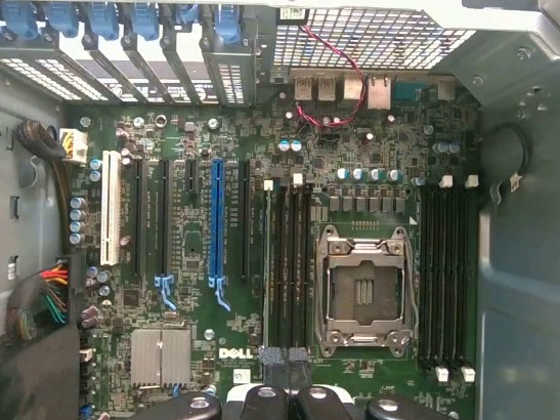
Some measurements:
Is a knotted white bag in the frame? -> No
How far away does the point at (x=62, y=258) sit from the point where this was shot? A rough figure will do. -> ~29 cm
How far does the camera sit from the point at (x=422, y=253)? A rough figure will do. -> ~33 cm
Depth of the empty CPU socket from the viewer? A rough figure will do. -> ~32 cm
